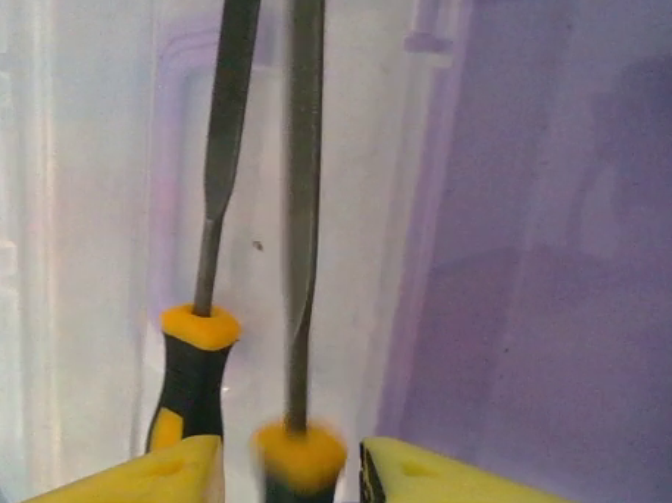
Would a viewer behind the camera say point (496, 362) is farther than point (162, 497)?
Yes

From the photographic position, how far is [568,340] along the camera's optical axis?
16.6 centimetres

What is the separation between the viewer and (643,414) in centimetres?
16.1

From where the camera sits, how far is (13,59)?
25.9 centimetres

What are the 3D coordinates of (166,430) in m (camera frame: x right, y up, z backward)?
(-0.037, -0.039, -0.123)

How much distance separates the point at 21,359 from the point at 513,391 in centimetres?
25.7

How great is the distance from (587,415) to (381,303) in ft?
0.219

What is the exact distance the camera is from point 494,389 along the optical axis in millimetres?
178

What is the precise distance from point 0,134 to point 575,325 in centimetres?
27.0

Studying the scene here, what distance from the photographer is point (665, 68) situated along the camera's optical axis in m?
0.145

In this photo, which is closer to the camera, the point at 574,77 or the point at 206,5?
the point at 574,77

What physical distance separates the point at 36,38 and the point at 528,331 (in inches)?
9.41

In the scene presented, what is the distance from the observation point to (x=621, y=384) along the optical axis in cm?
16.2

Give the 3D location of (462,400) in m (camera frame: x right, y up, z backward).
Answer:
(0.039, -0.046, -0.184)

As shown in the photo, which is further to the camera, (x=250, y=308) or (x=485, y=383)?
(x=250, y=308)

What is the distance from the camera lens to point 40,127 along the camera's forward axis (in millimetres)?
259

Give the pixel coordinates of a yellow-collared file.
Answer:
[297, 262]

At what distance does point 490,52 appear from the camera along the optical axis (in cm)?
16.2
